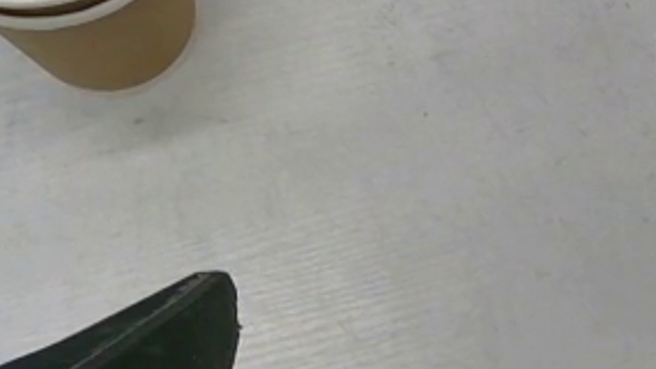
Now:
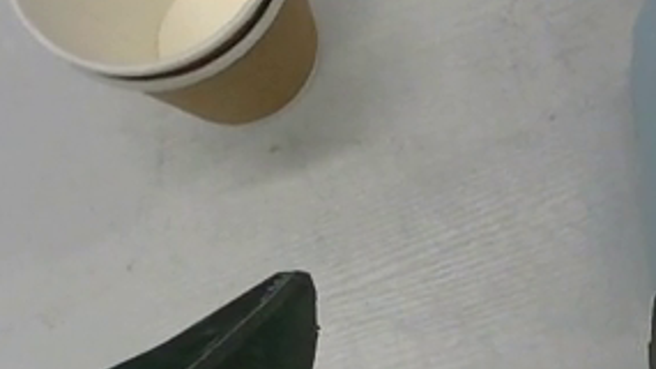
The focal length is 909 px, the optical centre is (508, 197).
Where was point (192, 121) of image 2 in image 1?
[51, 83]
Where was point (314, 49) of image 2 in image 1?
[190, 25]
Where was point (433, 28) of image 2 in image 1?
[313, 18]
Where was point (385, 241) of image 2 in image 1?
[249, 221]
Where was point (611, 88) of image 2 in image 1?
[483, 91]
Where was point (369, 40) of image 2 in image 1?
[247, 23]
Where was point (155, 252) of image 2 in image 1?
out of view
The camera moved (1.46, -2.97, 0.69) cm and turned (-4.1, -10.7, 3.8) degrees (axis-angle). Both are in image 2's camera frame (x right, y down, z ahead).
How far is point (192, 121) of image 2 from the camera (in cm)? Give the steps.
Same point in image 1: (51, 83)
Lens distortion: small
With the camera's turn undone = (51, 83) rotated by (4.1, 10.7, -3.8) degrees = (236, 50)
Disparity in y = 50 − 121 = -71 px
Pixels from centre = 50 − 197 = -147 px
Depth = (focal length × move down − pixels from centre × move ahead) / disparity = (909 × (-2.97) − (-147) × 0.69) / (-71) = (-2699.73 − (-101.43)) / (-71) = -2598.3 / (-71) = 36.6 cm
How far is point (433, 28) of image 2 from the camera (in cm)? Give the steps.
Same point in image 1: (313, 18)
Lens distortion: small
With the camera's turn undone = (313, 18) rotated by (4.1, 10.7, -3.8) degrees = (470, -38)
Disparity in y = -38 − 28 = -66 px
Pixels from centre = -38 − 197 = -235 px
Depth = (focal length × move down − pixels from centre × move ahead) / disparity = (909 × (-2.97) − (-235) × 0.69) / (-66) = (-2699.73 − (-162.15)) / (-66) = -2537.58 / (-66) = 38.4 cm
